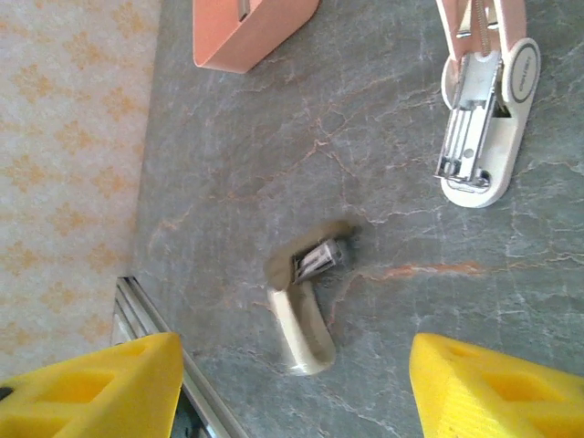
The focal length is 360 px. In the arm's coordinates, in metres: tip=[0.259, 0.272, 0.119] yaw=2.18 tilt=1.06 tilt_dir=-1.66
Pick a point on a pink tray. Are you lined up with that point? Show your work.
Pink tray: at (230, 45)
Where the gripper would land if lowered vertically: (485, 317)
Error right in the image ~ -0.155 m
Error up in the image ~ 0.192 m
Image right, in the arm's axes = (cos(yaw), sin(yaw)) = (cos(2.18), sin(2.18)) = (-0.572, 0.820)
Image up, in the arm's axes = (-sin(yaw), cos(yaw)) = (-0.820, -0.572)
Move = error right * image right + error up * image up = -0.155 * (-0.572, 0.820) + 0.192 * (-0.820, -0.572) = (-0.069, -0.237) m
Target = tip + move = (0.259, 0.272) + (-0.069, -0.237) = (0.190, 0.035) m
Length of the move = sqrt((-0.069)**2 + (-0.237)**2) = 0.247 m
Lined up (within 0.02 m)? 0.247 >= 0.02, so no
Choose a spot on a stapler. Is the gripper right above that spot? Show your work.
Stapler: at (491, 67)
Where the gripper would land if lowered vertically: (485, 317)
Error right in the image ~ 0.021 m
Error up in the image ~ 0.097 m
Image right, in the arm's axes = (cos(yaw), sin(yaw)) = (cos(2.18), sin(2.18)) = (-0.572, 0.820)
Image up, in the arm's axes = (-sin(yaw), cos(yaw)) = (-0.820, -0.572)
Move = error right * image right + error up * image up = 0.021 * (-0.572, 0.820) + 0.097 * (-0.820, -0.572) = (-0.092, -0.038) m
Target = tip + move = (0.259, 0.272) + (-0.092, -0.038) = (0.167, 0.234) m
Length of the move = sqrt((-0.092)**2 + (-0.038)**2) = 0.100 m
Lined up (within 0.02 m)? 0.100 >= 0.02, so no
